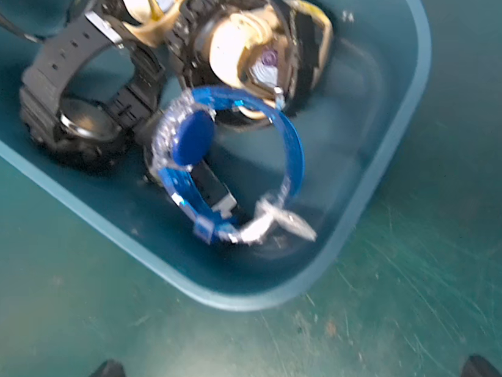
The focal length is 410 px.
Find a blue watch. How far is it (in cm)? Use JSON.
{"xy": [182, 137], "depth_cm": 20.7}
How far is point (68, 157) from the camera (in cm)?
21.5
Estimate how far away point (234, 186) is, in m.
0.246
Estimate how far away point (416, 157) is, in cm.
23.7
